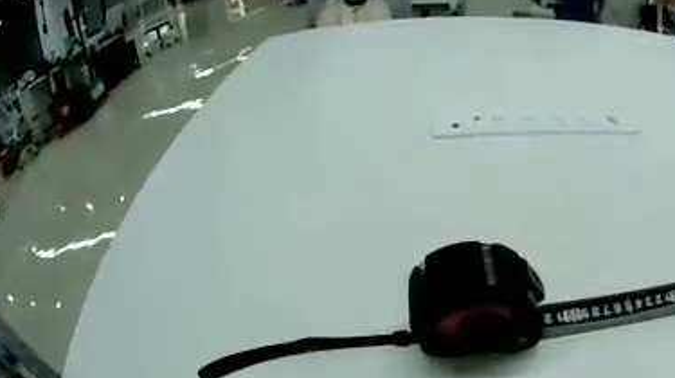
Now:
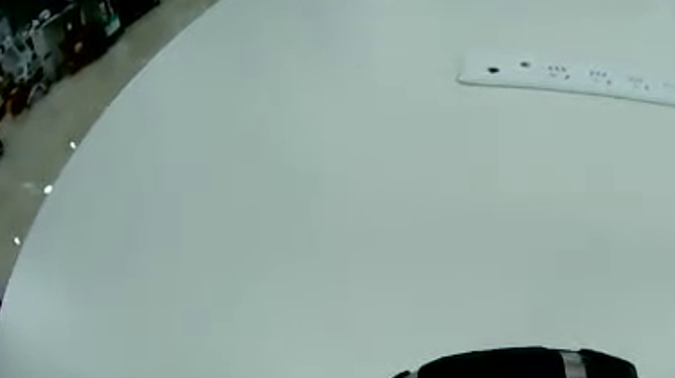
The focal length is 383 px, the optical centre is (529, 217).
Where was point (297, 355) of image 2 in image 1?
[357, 297]
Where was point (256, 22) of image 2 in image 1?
[272, 95]
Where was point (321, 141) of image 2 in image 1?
[351, 181]
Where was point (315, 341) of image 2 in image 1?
[367, 288]
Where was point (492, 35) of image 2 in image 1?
[456, 96]
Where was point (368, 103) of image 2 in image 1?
[377, 155]
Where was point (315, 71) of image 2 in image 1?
[334, 134]
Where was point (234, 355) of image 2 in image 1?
[315, 303]
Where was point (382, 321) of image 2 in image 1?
[406, 273]
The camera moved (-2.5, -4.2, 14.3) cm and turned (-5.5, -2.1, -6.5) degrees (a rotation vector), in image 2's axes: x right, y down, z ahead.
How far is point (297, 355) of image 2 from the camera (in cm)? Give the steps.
In image 1: (357, 297)
Lens distortion: too large to triangulate
Depth by eye ~ 14.5 cm
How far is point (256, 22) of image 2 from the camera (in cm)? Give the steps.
In image 1: (272, 95)
Lens distortion: too large to triangulate
Depth by eye ~ 35.4 cm
